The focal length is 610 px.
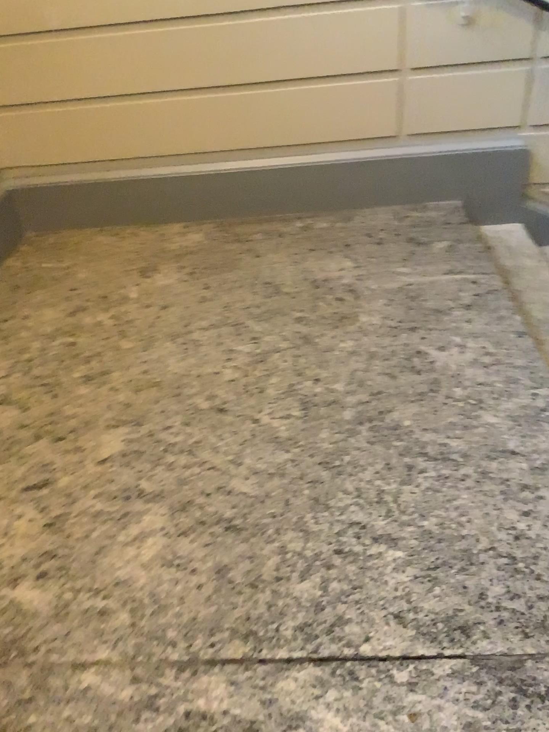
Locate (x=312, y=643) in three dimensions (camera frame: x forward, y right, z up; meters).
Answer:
(1.39, 0.09, -0.65)

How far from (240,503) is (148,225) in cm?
201

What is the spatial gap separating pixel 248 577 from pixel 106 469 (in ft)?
2.01

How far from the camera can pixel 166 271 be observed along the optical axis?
288cm

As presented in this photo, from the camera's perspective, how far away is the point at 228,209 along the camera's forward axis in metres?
3.25

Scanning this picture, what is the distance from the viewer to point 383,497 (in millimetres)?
1695

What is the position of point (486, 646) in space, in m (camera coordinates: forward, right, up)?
(1.35, 0.47, -0.63)

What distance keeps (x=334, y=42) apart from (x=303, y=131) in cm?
42

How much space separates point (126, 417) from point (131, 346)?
0.42 m

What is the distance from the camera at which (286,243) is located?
3.00 metres

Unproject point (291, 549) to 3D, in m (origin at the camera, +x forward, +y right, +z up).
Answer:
(1.60, 0.05, -0.50)

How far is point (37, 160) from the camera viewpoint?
3.16 metres

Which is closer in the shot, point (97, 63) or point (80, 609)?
point (80, 609)

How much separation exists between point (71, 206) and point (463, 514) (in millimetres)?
2588

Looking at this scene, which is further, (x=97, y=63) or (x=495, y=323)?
(x=97, y=63)

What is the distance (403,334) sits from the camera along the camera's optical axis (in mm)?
2295

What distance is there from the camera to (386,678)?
51.7 inches

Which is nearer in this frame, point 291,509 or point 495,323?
point 291,509

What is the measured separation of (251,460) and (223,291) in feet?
3.37

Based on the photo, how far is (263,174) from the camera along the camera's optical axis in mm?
3152

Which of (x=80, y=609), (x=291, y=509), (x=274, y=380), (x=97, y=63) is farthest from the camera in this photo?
(x=97, y=63)

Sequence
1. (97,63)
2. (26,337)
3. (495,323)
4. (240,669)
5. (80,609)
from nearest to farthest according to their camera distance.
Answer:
(240,669)
(80,609)
(495,323)
(26,337)
(97,63)

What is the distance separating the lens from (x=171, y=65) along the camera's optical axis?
9.44ft
